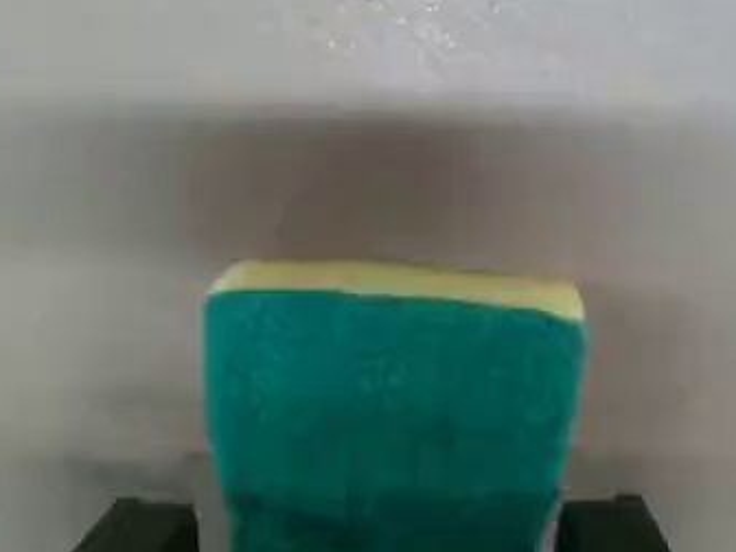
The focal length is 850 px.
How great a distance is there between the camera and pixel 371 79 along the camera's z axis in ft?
0.542

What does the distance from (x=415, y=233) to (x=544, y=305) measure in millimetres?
33

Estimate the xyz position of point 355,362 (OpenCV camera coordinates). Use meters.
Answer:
(-0.002, 0.015, 0.150)

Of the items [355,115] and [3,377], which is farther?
[3,377]

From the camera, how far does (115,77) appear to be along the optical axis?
17.0 cm

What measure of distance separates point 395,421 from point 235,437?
2.9 centimetres

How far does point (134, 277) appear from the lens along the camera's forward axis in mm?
180

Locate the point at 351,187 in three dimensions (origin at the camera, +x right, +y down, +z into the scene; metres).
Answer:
(-0.003, -0.018, 0.171)

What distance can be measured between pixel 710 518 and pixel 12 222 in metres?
0.161

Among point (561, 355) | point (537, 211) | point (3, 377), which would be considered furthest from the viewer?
point (3, 377)

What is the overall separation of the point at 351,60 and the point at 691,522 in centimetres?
12.3

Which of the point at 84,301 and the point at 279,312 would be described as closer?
the point at 279,312

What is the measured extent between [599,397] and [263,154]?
0.281 ft

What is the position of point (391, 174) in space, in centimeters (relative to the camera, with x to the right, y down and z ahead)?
(0.5, -2.0, 16.9)

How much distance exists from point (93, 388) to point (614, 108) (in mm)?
123

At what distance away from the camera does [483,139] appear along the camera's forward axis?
166 millimetres

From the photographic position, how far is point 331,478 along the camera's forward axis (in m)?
0.156

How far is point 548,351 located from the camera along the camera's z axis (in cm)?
14.6

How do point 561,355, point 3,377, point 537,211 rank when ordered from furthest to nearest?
point 3,377 → point 537,211 → point 561,355

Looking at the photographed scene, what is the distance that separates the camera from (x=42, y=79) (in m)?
0.171

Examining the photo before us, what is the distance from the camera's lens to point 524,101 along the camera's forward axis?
0.163 meters

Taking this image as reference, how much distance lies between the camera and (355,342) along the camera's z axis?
0.490ft
